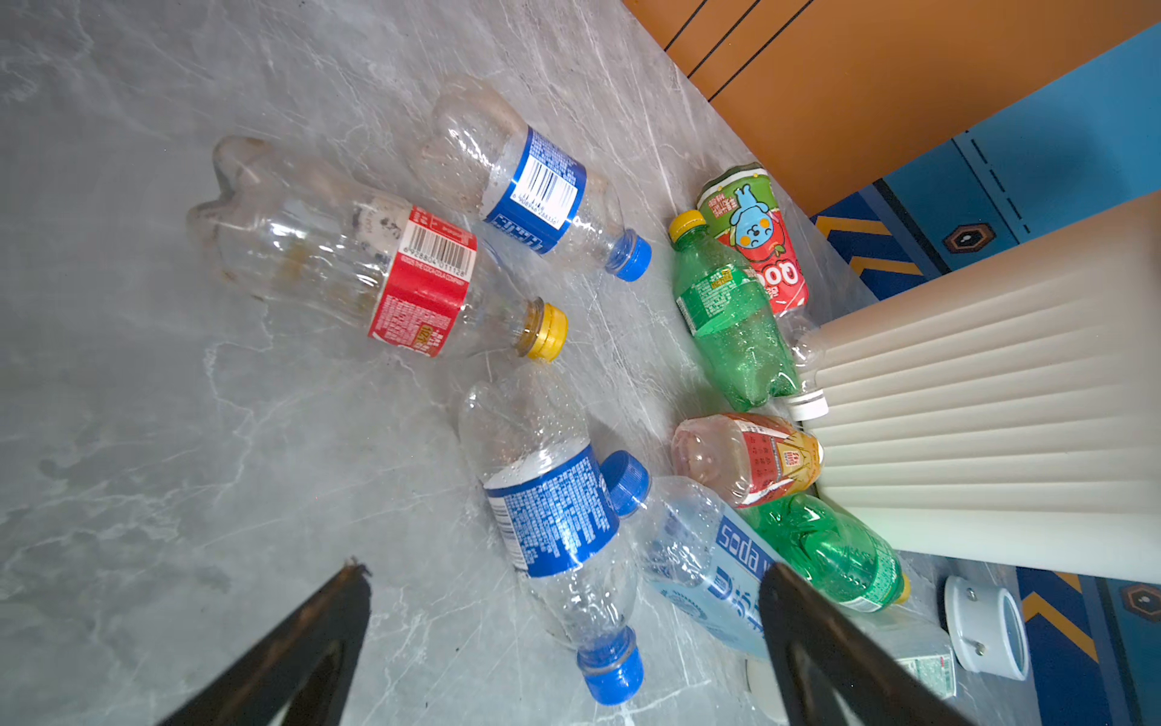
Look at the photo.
To be placed on the green label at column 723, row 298, does the blue-labelled bottle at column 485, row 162 have to go down or up in the frame?
Options: down | up
down
To get to the yellow cap at column 691, row 218, must the blue-labelled bottle move right or left in the picture?
Options: left | right
right
The white cap at column 808, row 406 is the target. Does the blue-labelled bottle need to go farther from the camera or closer to it to reach it? Answer with one word.
Options: farther | closer
farther
Down or up: in the picture, where is the white cap at column 808, row 406 compared with the yellow cap at column 691, row 218?
Options: down | up
down
